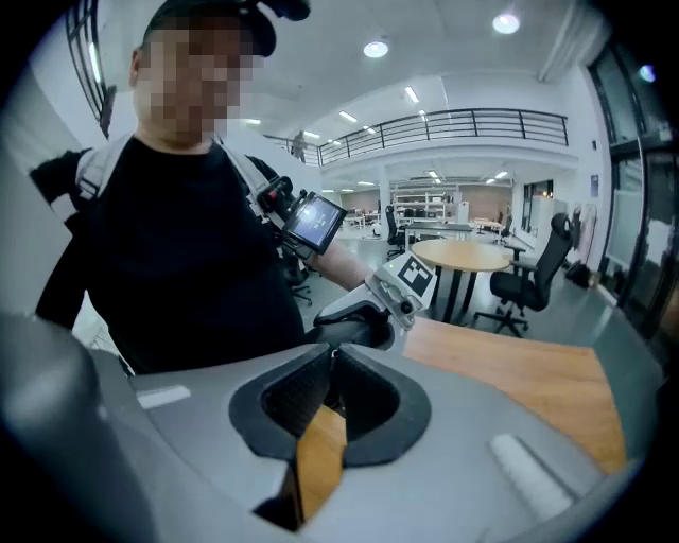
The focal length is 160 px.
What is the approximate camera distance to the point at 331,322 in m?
0.189

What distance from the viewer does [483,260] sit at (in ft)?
3.632

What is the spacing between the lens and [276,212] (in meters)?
0.278

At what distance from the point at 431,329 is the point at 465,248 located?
1.354 m

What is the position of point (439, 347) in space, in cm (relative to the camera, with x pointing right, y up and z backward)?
(36.9, -28.7, -47.8)

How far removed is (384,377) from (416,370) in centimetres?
1.7

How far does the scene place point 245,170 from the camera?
25.3cm

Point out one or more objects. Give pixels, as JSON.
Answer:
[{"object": "case", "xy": [349, 331]}]

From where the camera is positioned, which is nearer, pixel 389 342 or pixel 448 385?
pixel 448 385

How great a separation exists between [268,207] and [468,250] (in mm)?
1799

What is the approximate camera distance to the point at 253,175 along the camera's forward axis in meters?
0.263

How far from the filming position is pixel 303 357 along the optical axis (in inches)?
3.36

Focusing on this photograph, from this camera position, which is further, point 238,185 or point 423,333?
point 423,333

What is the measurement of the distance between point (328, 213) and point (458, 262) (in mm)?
1341

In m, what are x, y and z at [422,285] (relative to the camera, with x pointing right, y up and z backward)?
(0.132, -0.029, -0.227)

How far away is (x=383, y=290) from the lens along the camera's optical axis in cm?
22.4

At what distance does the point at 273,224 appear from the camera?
0.280 meters

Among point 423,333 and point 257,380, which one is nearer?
point 257,380
